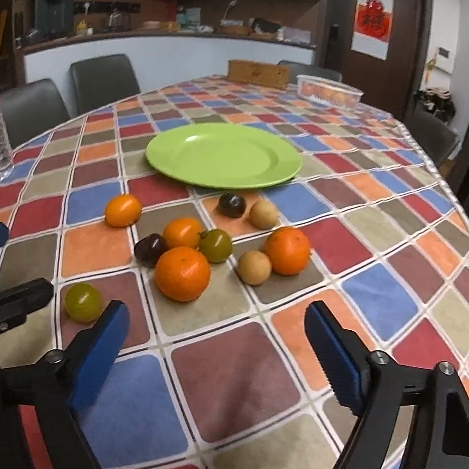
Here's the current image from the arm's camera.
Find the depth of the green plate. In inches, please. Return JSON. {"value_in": 14.8}
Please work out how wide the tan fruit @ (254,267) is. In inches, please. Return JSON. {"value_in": 1.1}
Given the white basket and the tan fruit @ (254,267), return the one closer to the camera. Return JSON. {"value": "tan fruit"}
